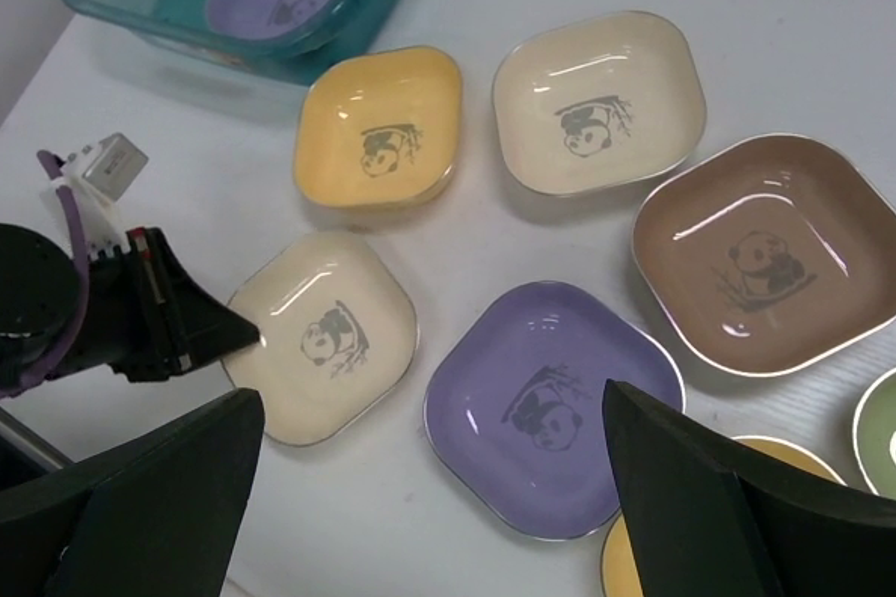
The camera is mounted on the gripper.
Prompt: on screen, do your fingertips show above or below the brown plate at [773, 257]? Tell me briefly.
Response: In the photo, the fingertips are below the brown plate at [773, 257].

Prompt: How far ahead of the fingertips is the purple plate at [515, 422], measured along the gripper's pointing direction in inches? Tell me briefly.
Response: About 5.0 inches.

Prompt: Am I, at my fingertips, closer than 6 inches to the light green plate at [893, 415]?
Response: No.

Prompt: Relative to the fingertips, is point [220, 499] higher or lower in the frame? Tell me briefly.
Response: In the frame, point [220, 499] appears lower than the fingertips.

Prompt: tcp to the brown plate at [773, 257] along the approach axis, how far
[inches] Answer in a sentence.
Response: I'd say 7.8 inches.

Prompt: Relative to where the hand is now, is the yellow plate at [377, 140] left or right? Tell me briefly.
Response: My answer: left.

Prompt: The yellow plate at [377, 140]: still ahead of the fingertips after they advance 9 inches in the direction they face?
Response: Yes.

